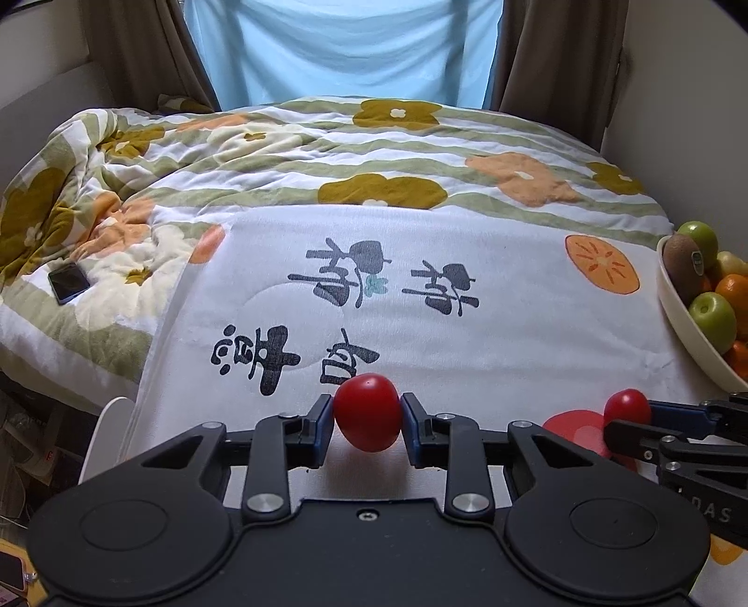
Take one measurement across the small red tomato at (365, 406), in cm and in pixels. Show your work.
Real size ~ 3.5 cm
Endpoints: (358, 375), (377, 451)
Size in the image = sqrt((377 - 358)**2 + (451 - 375)**2) = 78 px
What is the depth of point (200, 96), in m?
1.159
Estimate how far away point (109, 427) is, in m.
0.128
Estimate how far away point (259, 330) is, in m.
0.211
